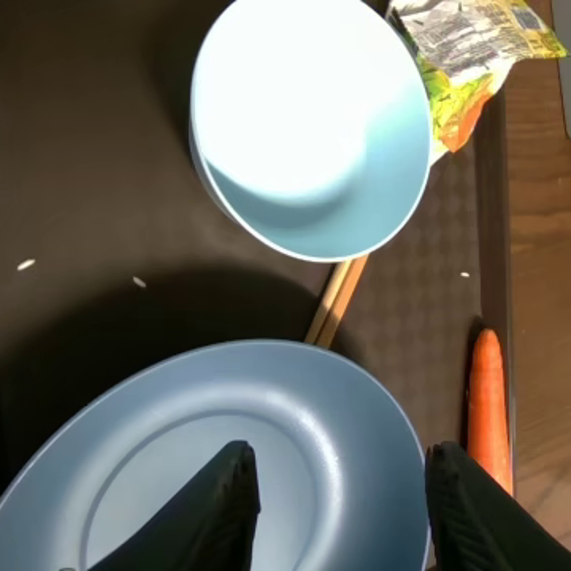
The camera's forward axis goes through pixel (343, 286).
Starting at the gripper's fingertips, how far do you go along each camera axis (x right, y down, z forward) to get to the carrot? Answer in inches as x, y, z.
(3.7, 1.2, 9.3)

